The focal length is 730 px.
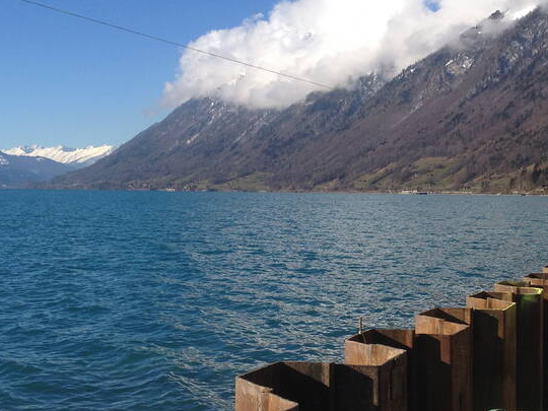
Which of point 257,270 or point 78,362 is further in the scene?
point 257,270

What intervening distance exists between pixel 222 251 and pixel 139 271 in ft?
39.7

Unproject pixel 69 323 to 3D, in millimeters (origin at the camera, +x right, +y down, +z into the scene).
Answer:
(-7034, 4069, 25397)

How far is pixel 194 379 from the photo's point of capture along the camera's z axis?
17297 mm

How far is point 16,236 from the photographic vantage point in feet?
231

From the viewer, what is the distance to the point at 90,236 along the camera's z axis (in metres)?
70.6

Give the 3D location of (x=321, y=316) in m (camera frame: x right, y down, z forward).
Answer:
(1.60, 3.76, 24.65)

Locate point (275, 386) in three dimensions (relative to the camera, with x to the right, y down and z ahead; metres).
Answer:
(0.01, 1.56, 6.25)

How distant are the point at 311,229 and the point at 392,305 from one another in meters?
50.1

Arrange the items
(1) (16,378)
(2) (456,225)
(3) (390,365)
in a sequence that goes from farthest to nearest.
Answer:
(2) (456,225) > (1) (16,378) > (3) (390,365)

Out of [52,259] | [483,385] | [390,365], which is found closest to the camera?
[390,365]

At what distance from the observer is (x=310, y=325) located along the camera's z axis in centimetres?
2311

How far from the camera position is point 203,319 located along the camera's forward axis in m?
25.5

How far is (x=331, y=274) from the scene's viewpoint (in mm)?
36474

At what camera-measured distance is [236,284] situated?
3409 centimetres

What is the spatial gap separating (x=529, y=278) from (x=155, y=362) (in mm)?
11097

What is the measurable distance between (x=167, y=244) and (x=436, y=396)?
54.4 meters

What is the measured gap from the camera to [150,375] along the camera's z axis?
17.8 m

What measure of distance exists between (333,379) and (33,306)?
25.1 metres

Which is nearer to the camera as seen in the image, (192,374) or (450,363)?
(450,363)

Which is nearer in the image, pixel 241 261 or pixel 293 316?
pixel 293 316

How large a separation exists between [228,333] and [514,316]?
49.5 ft

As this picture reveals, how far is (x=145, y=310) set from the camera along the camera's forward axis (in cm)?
2802
